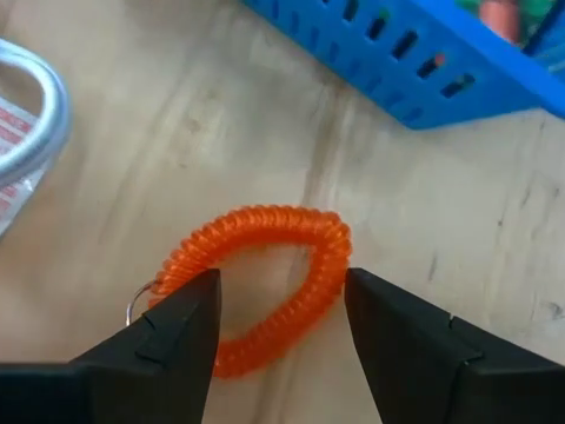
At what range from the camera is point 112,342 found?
0.062 metres

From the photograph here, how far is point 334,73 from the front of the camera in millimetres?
122

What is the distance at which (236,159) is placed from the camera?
0.378 ft

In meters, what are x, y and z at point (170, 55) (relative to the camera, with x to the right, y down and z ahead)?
(-0.035, -0.049, 0.117)

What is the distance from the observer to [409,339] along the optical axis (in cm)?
7.5

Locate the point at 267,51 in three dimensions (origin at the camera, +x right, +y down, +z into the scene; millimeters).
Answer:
(-5, -51, 120)

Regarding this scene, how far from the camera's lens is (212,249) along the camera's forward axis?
105 millimetres

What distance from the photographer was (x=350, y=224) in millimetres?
117

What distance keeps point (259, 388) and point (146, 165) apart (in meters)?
0.073

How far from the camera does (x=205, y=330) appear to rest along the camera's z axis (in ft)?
0.270

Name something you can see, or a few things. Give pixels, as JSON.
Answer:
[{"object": "orange coiled band", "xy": [253, 283]}]

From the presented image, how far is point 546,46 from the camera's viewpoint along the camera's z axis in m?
0.092

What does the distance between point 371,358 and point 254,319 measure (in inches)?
1.35

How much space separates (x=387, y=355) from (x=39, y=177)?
0.105 m
